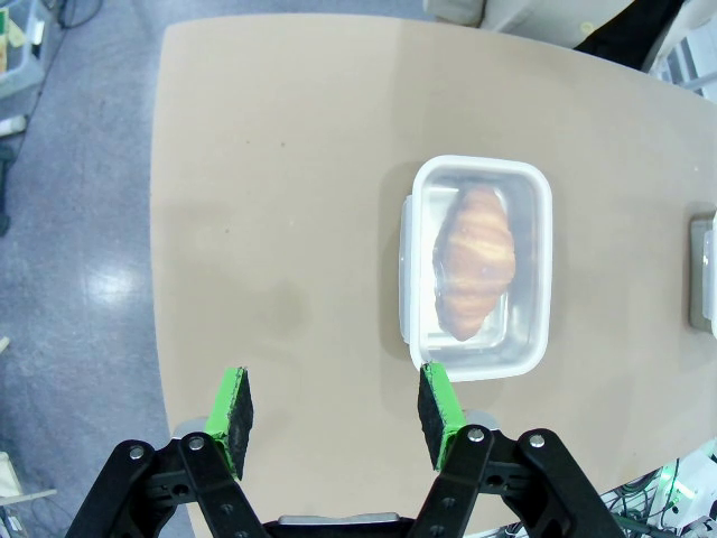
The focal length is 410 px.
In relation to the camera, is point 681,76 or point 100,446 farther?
point 100,446

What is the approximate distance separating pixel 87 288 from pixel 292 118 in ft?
3.801

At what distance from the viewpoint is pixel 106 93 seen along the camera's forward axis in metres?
1.099

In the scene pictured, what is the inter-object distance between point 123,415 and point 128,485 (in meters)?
1.409

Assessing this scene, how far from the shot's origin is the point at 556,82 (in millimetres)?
390

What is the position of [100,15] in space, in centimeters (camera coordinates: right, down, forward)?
(-95.5, -96.0, 106.2)

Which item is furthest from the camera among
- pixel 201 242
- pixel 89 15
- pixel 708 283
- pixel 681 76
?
pixel 89 15

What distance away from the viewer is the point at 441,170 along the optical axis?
36.3 centimetres

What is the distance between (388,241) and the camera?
14.96 inches

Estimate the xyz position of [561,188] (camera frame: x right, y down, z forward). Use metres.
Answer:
(0.222, -0.094, 0.400)

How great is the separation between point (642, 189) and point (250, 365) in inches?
19.75

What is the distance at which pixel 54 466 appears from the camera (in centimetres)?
115.4

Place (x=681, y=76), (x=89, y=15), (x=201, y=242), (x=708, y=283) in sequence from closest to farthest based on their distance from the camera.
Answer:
1. (x=201, y=242)
2. (x=708, y=283)
3. (x=681, y=76)
4. (x=89, y=15)

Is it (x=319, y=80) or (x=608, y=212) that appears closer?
(x=319, y=80)

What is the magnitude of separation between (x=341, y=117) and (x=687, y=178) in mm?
486

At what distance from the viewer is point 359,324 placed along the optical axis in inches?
15.07

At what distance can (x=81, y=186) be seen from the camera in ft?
3.655

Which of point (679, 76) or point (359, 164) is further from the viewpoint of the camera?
point (679, 76)

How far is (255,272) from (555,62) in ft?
1.328

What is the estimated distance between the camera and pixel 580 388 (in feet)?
1.395

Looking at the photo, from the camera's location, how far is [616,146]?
0.407m

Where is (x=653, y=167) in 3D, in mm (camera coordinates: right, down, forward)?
(384, -139, 418)

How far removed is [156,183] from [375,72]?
237 mm
